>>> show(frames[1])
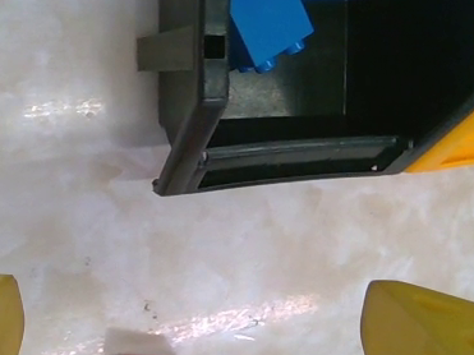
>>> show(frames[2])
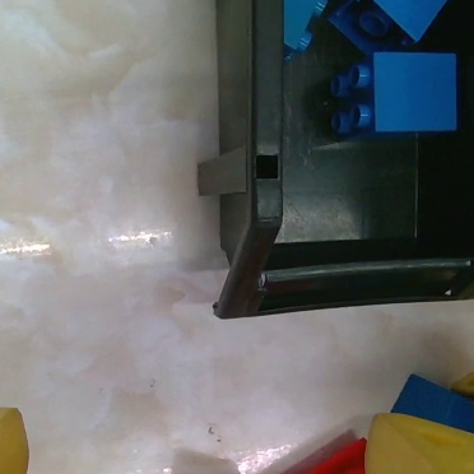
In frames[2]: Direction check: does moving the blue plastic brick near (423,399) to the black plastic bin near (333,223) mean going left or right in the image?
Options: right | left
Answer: left
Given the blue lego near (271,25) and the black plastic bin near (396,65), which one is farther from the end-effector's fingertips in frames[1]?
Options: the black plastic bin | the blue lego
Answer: the black plastic bin
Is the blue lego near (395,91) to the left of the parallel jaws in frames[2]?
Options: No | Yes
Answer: No
